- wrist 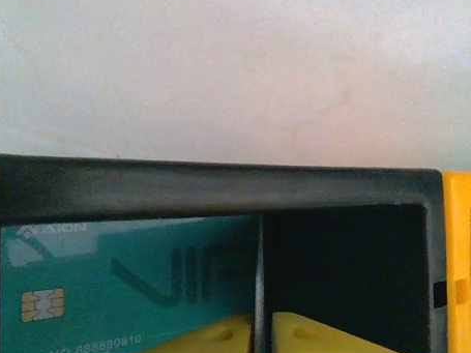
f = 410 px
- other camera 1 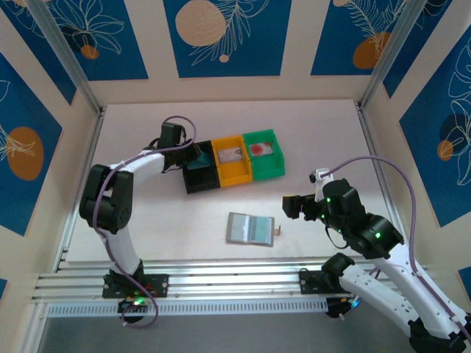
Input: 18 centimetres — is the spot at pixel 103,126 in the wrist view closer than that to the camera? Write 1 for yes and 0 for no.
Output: 1
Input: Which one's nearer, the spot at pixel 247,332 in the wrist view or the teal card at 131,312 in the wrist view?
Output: the spot at pixel 247,332 in the wrist view
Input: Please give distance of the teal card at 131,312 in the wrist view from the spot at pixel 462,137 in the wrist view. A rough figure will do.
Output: Roughly 23 centimetres.
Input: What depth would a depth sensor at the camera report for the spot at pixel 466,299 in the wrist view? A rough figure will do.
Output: I'd estimate 11 centimetres.
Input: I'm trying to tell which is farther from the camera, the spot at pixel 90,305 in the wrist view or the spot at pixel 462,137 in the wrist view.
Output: The farther one is the spot at pixel 462,137 in the wrist view.
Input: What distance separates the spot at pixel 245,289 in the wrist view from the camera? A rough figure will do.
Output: Close to 15 centimetres.
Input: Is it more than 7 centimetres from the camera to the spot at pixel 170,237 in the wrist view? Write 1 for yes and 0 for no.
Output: 1
